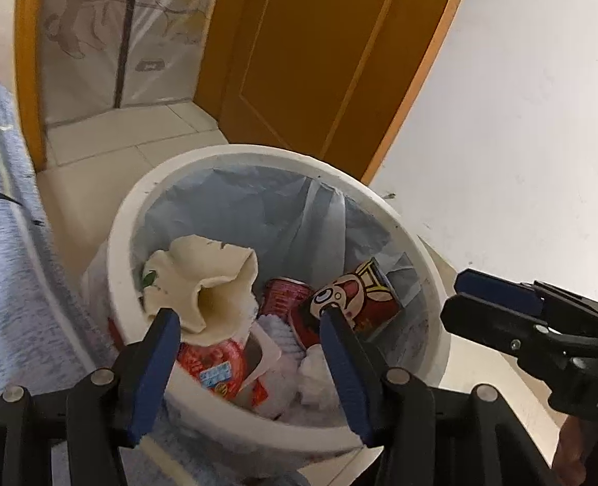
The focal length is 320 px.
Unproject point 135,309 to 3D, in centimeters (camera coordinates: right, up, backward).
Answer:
(-7.6, -3.3, -13.4)

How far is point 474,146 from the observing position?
87.9 centimetres

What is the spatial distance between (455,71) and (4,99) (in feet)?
3.598

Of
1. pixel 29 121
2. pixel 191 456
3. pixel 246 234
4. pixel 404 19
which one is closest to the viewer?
pixel 191 456

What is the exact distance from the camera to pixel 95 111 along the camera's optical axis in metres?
1.073

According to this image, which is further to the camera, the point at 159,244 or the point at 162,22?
the point at 162,22

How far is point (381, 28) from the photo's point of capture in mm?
567

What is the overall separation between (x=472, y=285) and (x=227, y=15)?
1.338m

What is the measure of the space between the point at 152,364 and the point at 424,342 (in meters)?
0.196

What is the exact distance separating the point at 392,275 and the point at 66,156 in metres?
1.132

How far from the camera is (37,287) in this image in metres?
0.126

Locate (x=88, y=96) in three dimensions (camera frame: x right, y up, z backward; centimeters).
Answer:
(-84.3, 60.6, -99.4)

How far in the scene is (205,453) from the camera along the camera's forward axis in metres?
0.126

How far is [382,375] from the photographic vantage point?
0.082 meters

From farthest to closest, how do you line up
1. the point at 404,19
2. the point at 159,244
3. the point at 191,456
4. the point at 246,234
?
the point at 404,19 > the point at 246,234 > the point at 159,244 > the point at 191,456

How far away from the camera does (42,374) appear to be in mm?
98

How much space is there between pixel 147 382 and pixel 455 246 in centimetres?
115.4

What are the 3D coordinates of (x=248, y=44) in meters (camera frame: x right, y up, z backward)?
(-0.160, 0.723, -0.988)

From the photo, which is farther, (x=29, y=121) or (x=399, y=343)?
(x=29, y=121)

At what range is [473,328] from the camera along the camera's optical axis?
12.5cm

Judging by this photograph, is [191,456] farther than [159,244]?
No

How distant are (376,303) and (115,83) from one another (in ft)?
4.438

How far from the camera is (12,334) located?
101 millimetres
